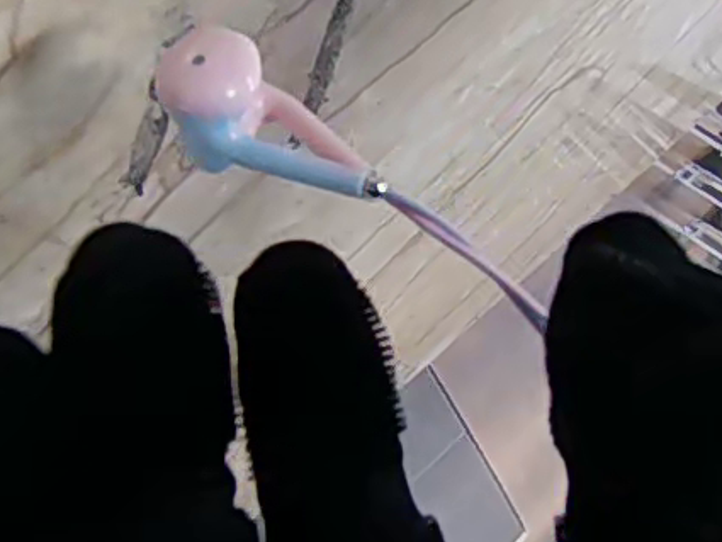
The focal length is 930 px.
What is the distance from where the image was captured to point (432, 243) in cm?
40.9

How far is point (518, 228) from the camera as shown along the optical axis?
0.505 meters

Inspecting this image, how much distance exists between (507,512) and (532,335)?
0.434 ft

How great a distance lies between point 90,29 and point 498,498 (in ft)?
1.548

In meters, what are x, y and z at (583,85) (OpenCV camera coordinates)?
(0.101, -0.083, 0.417)

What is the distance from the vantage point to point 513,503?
581 millimetres

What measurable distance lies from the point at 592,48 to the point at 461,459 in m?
0.293

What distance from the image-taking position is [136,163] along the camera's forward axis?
20.5cm

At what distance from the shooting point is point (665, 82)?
538 mm

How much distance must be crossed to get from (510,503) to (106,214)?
43.2 centimetres

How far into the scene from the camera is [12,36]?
157mm

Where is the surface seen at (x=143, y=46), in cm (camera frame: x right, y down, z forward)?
(-4.1, -4.2, 18.2)

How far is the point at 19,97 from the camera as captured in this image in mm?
166

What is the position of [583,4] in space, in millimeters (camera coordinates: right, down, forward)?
(84, -99, 349)

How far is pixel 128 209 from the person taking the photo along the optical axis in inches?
8.43

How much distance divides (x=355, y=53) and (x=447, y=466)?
388 millimetres

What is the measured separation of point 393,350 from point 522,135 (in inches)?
5.48

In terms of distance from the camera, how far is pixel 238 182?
0.244m
